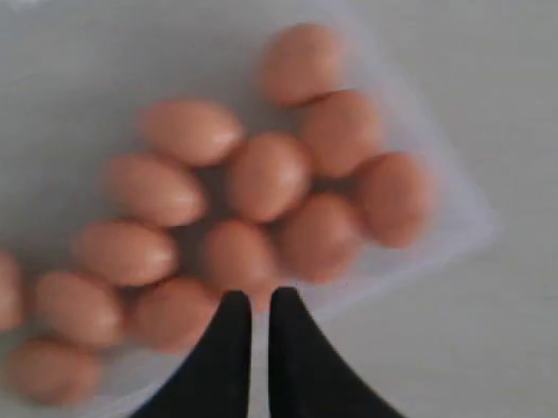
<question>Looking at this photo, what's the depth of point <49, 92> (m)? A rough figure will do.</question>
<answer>0.33 m, roughly.</answer>
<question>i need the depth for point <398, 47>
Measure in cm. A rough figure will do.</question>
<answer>34 cm or so.</answer>
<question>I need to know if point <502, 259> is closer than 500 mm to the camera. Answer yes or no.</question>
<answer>Yes.</answer>
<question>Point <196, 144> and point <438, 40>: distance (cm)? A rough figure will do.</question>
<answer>roughly 18 cm</answer>
